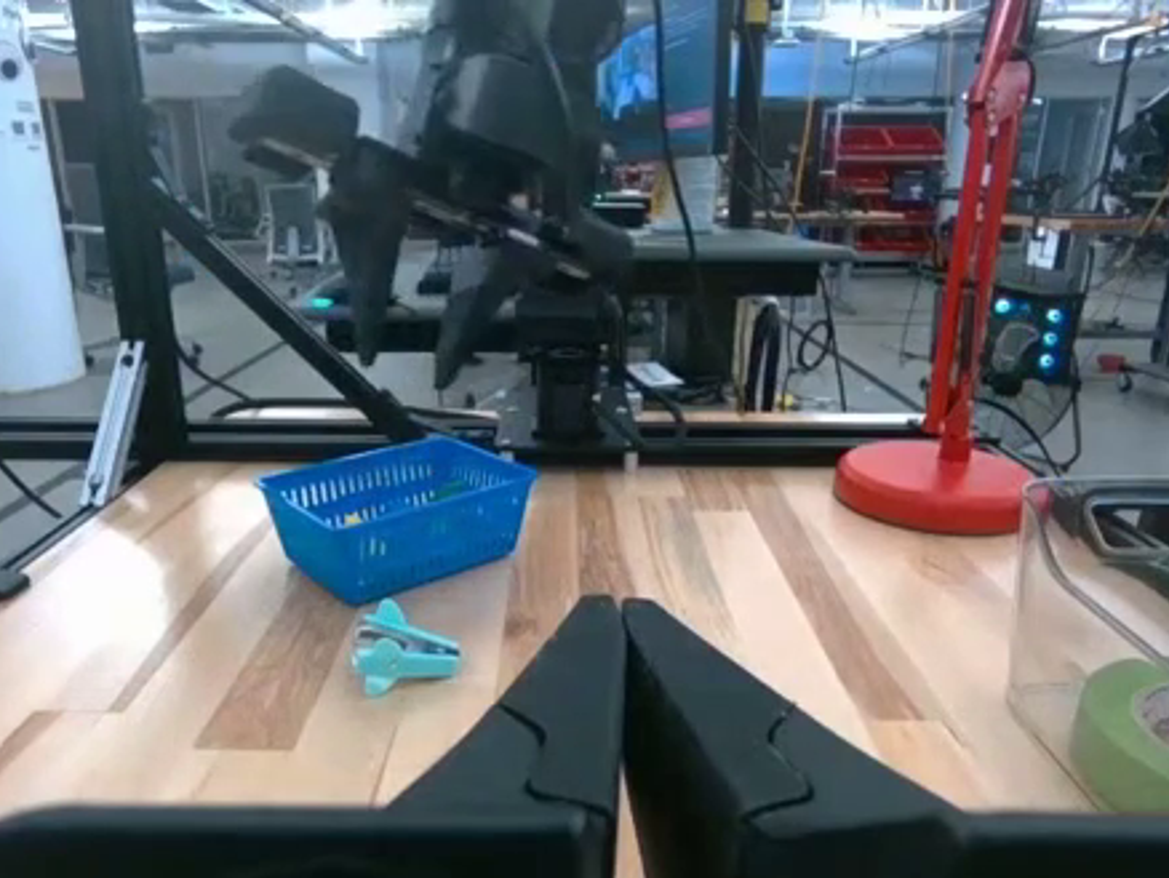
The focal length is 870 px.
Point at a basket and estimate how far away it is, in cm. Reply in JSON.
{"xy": [396, 516], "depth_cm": 49.9}
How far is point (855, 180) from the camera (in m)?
4.095
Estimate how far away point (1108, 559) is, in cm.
47.7
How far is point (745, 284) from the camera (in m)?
1.187
